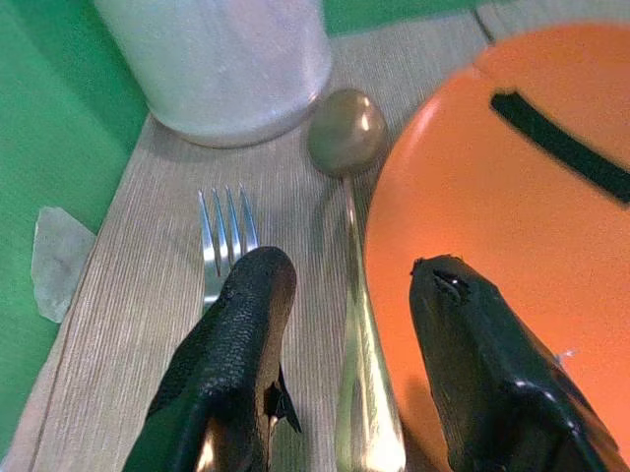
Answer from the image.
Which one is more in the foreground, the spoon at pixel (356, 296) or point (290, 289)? It's point (290, 289).
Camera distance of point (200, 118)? Its depth is about 0.211 m.
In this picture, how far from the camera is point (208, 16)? That's 0.171 m.
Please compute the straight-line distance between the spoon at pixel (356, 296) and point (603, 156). Close to 0.135 m.
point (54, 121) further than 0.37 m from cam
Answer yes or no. no
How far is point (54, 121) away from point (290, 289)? I get 0.154 m.
